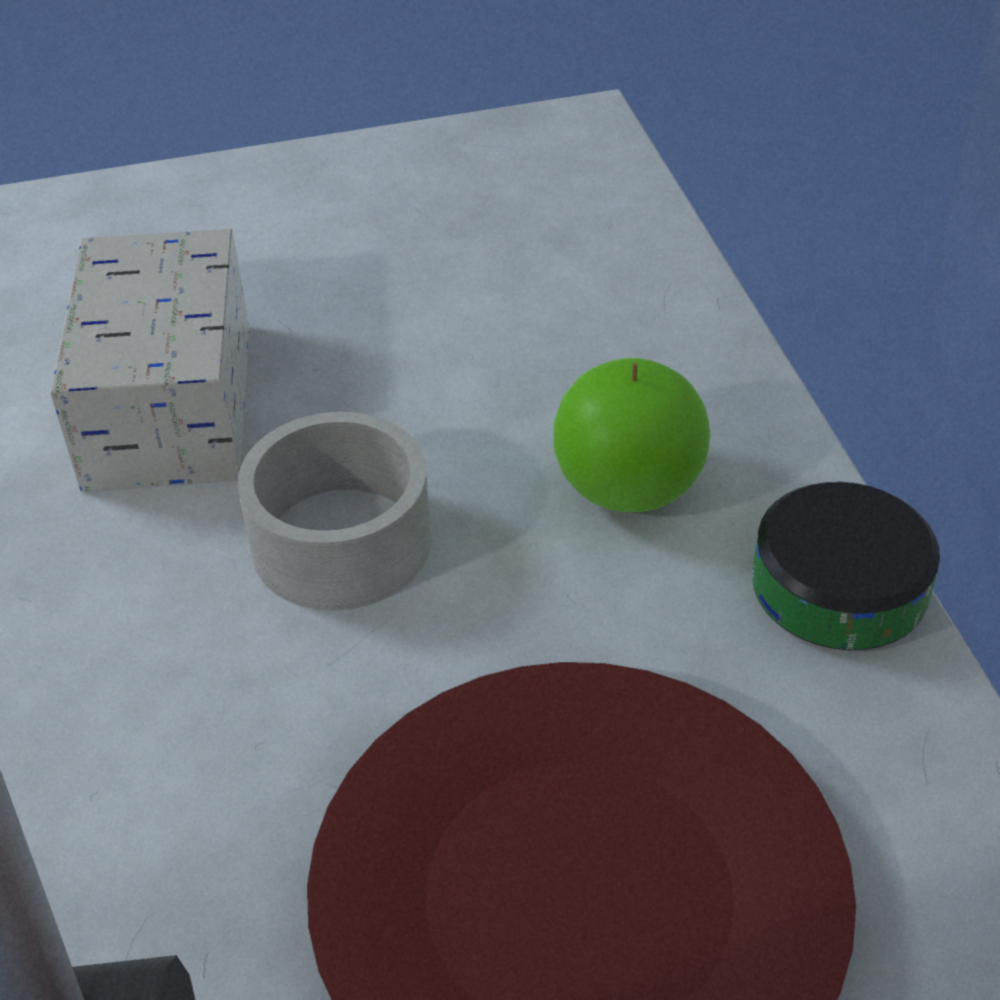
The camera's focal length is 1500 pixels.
Q: Would you say the spot at (756, 181) is behind the plate at (579, 850), depth-wise, from the camera's view?
A) No
B) Yes
A: B
Q: What is the Euclidean distance between the spot at (166, 499) and the box at (154, 361)?
A) 76 mm
B) 35 mm
A: A
Q: Estimate how far the can at (845, 565) lies from the plate at (579, 850) in the physical scene.
A) 386 mm
B) 804 mm
C) 185 mm
A: C
Q: Estimate the distance from the camera to the spot at (166, 499).
A) 2147 mm
B) 787 mm
C) 1300 mm
A: B
